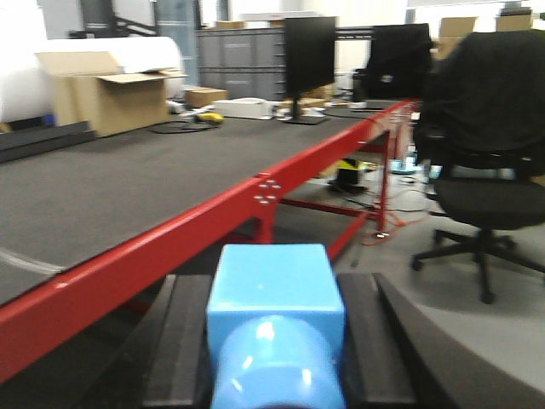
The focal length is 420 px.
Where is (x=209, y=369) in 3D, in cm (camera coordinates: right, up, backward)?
(-1.3, -3.8, -9.1)

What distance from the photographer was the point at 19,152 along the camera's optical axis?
127.1cm

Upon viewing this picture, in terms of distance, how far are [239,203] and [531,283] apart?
215.3 centimetres

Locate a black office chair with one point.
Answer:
(484, 162)

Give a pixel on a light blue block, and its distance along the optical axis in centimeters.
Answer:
[274,319], 9.0 centimeters

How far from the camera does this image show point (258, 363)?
0.080m

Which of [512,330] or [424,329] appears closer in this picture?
[424,329]

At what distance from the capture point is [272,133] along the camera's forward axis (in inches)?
69.53

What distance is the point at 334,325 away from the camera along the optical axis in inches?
3.66

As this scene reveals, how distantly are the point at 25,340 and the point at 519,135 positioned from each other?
237.4cm

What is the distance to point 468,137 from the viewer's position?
230.5cm

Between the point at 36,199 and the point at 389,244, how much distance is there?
7.863ft

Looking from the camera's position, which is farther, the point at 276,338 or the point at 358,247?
the point at 358,247

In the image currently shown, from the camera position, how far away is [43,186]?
3.436 feet

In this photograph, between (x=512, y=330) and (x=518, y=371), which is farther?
(x=512, y=330)

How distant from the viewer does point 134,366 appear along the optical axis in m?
0.081

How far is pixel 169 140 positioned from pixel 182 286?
1.529 metres

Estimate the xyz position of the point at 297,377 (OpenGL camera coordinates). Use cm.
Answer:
(0.5, -3.5, -8.0)

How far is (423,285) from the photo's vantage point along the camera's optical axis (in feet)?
8.113
